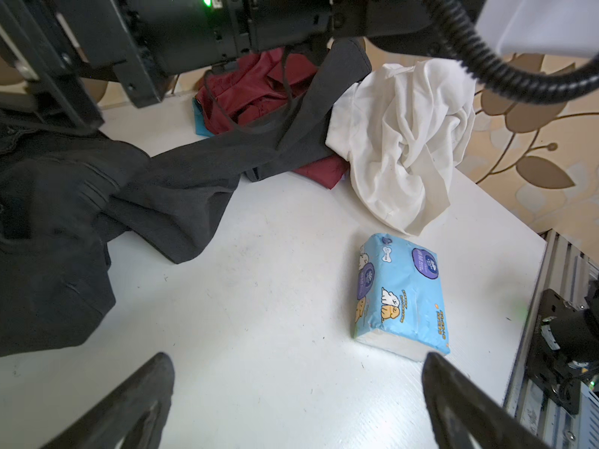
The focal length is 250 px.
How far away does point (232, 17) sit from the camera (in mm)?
149

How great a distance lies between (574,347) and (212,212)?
55.3 centimetres

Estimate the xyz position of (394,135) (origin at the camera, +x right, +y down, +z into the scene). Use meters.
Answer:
(0.166, -0.145, 0.436)

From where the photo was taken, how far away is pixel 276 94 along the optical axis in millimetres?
479

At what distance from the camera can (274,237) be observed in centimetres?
37.7

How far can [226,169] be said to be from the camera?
0.336 meters

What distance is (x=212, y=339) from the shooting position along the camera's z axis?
28.2 centimetres

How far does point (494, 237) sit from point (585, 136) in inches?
10.35

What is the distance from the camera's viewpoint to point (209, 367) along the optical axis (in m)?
0.266

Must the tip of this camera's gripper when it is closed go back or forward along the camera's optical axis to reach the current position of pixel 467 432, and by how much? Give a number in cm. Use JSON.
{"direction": "back", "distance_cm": 2.4}

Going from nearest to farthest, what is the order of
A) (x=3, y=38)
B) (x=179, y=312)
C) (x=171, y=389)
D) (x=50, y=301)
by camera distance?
(x=171, y=389) → (x=3, y=38) → (x=50, y=301) → (x=179, y=312)

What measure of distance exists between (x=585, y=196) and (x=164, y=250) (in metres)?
0.832

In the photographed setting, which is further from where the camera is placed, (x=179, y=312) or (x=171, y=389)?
(x=179, y=312)

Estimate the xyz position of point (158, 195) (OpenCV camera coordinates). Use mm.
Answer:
(-155, -30, 275)

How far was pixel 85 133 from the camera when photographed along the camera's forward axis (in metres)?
0.151

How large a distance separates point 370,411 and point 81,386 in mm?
292

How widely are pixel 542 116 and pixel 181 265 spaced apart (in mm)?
762

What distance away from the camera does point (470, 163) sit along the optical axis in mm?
675

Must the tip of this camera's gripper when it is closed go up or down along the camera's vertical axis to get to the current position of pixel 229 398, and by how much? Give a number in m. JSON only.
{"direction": "down", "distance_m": 0.116}

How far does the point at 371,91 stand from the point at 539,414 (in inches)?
20.06

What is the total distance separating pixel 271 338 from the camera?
0.299 meters

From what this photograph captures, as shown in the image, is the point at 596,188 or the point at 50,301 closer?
the point at 50,301

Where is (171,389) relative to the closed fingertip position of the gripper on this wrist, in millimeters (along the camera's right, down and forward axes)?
(-48, 8, 1)

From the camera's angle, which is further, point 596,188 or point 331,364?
point 596,188

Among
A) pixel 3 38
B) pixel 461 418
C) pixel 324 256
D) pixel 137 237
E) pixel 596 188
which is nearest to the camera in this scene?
pixel 461 418

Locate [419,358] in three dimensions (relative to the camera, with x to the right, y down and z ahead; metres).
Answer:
(0.152, 0.159, 0.318)

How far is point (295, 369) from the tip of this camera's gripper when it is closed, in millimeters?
219
